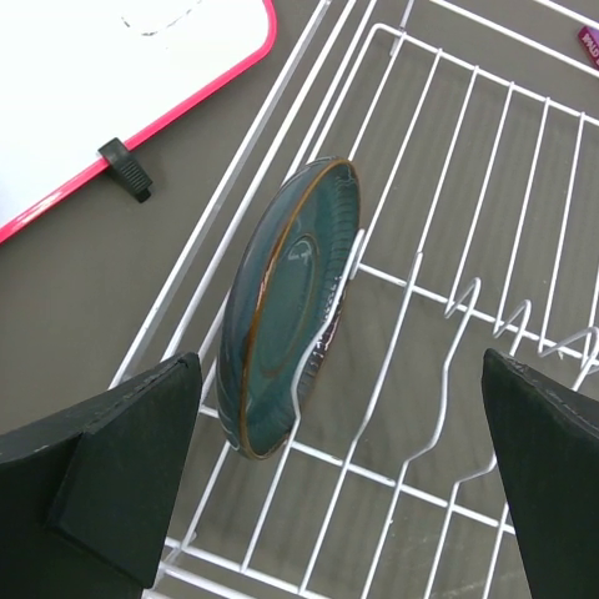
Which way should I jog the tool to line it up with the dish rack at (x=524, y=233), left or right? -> right
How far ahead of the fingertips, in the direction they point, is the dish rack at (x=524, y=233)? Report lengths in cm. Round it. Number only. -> 18
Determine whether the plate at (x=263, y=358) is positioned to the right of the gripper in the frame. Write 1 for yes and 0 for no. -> 0
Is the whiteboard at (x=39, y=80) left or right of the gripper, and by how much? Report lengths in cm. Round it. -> 16 left
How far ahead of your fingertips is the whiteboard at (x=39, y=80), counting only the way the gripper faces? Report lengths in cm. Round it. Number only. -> 17
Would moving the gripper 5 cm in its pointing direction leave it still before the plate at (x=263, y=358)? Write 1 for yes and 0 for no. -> 0
